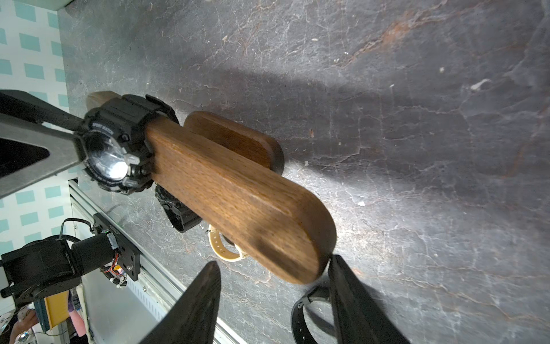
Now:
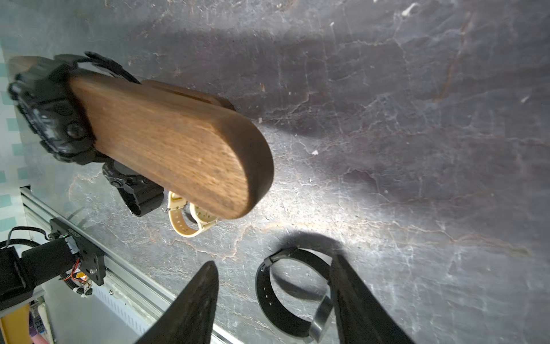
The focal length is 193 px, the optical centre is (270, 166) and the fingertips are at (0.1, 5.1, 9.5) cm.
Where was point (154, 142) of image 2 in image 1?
[225, 203]
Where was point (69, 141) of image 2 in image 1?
[139, 177]
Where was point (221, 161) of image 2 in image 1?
[294, 241]
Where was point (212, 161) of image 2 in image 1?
[284, 237]
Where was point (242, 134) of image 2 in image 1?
[316, 221]
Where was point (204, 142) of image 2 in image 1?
[279, 221]
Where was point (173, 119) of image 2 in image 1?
[250, 194]
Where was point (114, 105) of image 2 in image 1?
[189, 163]
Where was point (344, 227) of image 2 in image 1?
[386, 280]
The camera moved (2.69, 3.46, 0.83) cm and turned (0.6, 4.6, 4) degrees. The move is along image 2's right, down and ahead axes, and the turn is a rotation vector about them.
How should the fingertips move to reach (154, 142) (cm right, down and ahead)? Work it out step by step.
Match in image 1: (225, 203)
Lens distortion: small
Without the rotation = (225, 203) rotated by (-0.6, -4.6, -4) degrees = (211, 210)
Parallax in y = 210 - 142 = 68 px
Pixels from centre = 210 - 166 = 44 px
Depth = (focal length * move down - pixels from centre * move ahead) / parallax = (193 * 3.46 - 44 * 0.83) / 68 = (667.78 - 36.52) / 68 = 631.26 / 68 = 9.3 cm
Right of the camera = (x - centre x) * depth / focal length = (154 - 270) * 9.3 / 193 = -5.6 cm
Down from the camera = (y - centre y) * depth / focal length = (142 - 166) * 9.3 / 193 = -1.2 cm
Offset = (right, down, depth) - fingertips = (-5.6, -1.2, 9.3) - (0.1, 5.1, 9.5) = (-5.7, -6.3, -0.2) cm
Between the fingers? no
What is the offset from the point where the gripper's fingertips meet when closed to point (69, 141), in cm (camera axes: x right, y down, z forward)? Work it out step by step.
Match in image 1: (139, 177)
Lens distortion: small
Without the rotation = (139, 177) rotated by (-0.6, -4.6, -4) degrees = (116, 190)
Parallax in y = 190 - 141 = 49 px
Pixels from centre = 190 - 166 = 24 px
Depth = (focal length * move down - pixels from centre * move ahead) / parallax = (193 * 3.46 - 24 * 0.83) / 49 = (667.78 - 19.92) / 49 = 647.86 / 49 = 13.2 cm
Right of the camera = (x - centre x) * depth / focal length = (69 - 270) * 13.2 / 193 = -13.7 cm
Down from the camera = (y - centre y) * depth / focal length = (141 - 166) * 13.2 / 193 = -1.7 cm
Offset = (right, down, depth) - fingertips = (-13.7, -1.7, 13.2) - (0.1, 5.1, 9.5) = (-13.8, -6.8, 3.7) cm
Between the fingers? no
